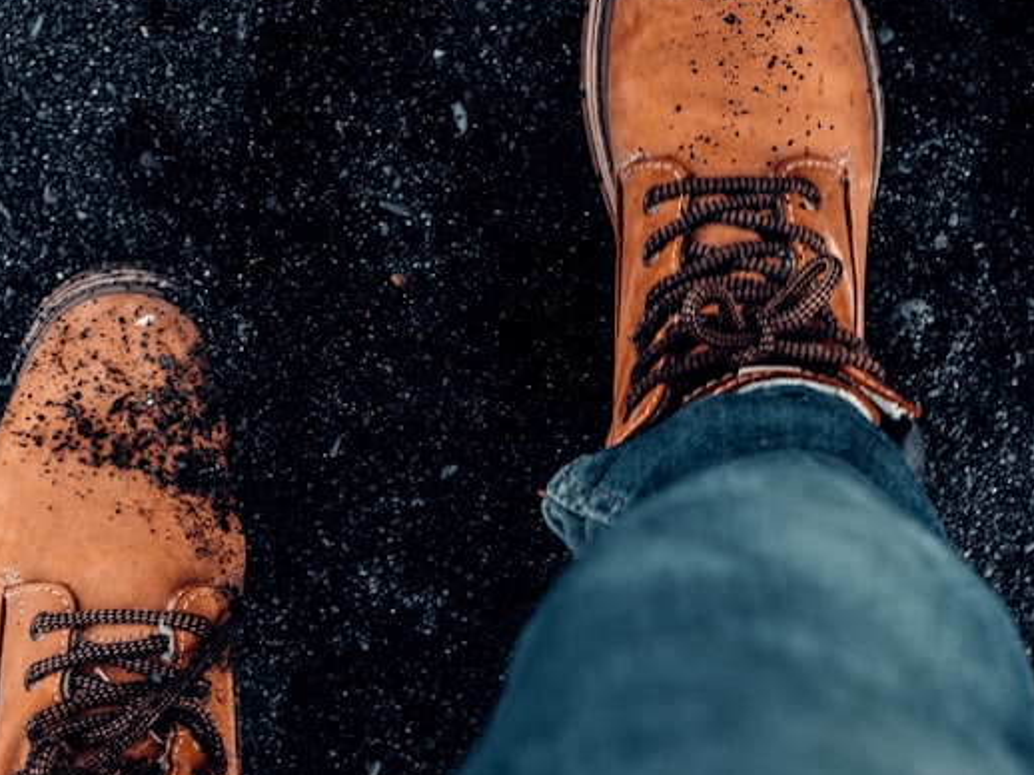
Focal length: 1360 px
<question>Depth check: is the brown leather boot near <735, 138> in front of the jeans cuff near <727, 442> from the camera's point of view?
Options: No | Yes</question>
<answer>No</answer>
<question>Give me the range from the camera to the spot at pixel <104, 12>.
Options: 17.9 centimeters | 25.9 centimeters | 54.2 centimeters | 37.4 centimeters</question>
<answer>54.2 centimeters</answer>
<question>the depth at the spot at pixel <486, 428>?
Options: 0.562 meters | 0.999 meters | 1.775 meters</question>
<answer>0.562 meters</answer>
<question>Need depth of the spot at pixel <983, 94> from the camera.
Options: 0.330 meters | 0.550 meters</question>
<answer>0.550 meters</answer>
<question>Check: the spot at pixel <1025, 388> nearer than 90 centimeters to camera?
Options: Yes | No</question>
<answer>Yes</answer>
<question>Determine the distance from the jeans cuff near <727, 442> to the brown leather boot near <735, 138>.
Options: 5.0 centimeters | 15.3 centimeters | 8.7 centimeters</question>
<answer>15.3 centimeters</answer>
